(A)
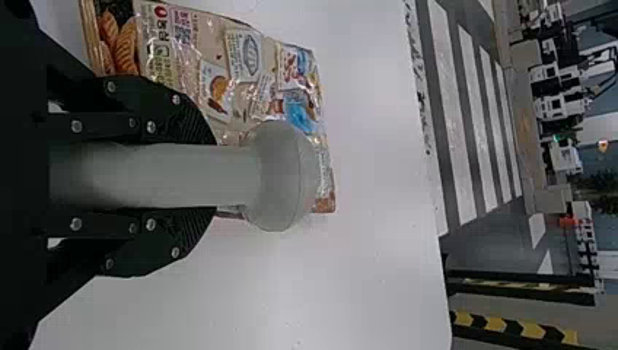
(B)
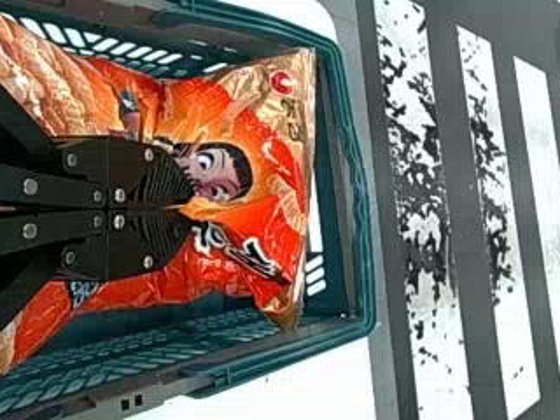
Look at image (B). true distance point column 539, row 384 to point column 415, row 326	4.2 ft
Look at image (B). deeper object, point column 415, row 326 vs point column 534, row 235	point column 534, row 235
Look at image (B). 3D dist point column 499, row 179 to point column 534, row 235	1.7 ft
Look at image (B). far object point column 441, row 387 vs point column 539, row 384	point column 539, row 384
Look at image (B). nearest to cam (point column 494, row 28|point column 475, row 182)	point column 475, row 182
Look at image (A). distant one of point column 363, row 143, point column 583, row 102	point column 583, row 102
